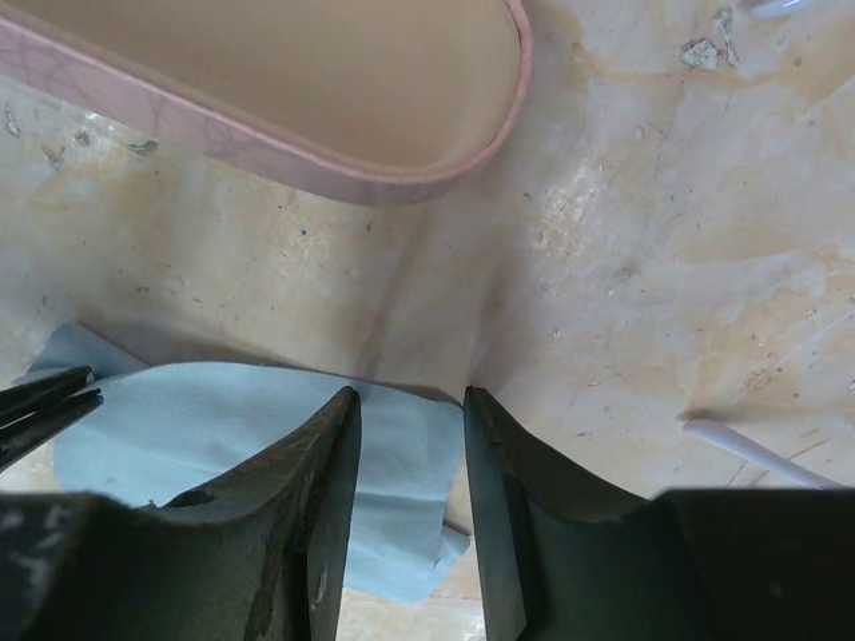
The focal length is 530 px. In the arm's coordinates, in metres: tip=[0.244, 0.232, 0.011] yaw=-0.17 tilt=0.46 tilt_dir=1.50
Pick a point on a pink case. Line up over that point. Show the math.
Pink case: pixel (43, 63)
Going straight down, the gripper lands at: (414, 393)
Error right in the image ~ -0.047 m
Error up in the image ~ 0.082 m
Image right, in the arm's axes = (cos(yaw), sin(yaw)) = (cos(-0.17), sin(-0.17)) = (0.986, -0.169)
Image up, in the arm's axes = (-sin(yaw), cos(yaw)) = (0.169, 0.986)
Move = error right * image right + error up * image up = -0.047 * (0.986, -0.169) + 0.082 * (0.169, 0.986) = (-0.032, 0.089) m
New position = tip + move = (0.244, 0.232) + (-0.032, 0.089) = (0.212, 0.321) m
Distance to move = sqrt((-0.032)**2 + 0.089**2) = 0.095 m
Lined up before the move (within 0.02 m)? 0.095 >= 0.02, so no
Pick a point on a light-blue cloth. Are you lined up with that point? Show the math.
Light-blue cloth: pixel (174, 426)
Going straight down, the gripper lands at: (414, 393)
Error right in the image ~ -0.072 m
Error up in the image ~ -0.013 m
Image right, in the arm's axes = (cos(yaw), sin(yaw)) = (cos(-0.17), sin(-0.17)) = (0.986, -0.169)
Image up, in the arm's axes = (-sin(yaw), cos(yaw)) = (0.169, 0.986)
Move = error right * image right + error up * image up = -0.072 * (0.986, -0.169) + (-0.013) * (0.169, 0.986) = (-0.073, -0.001) m
New position = tip + move = (0.244, 0.232) + (-0.073, -0.001) = (0.171, 0.231) m
Distance to move = sqrt((-0.073)**2 + (-0.001)**2) = 0.073 m
Lined up (within 0.02 m)? 0.073 >= 0.02, so no
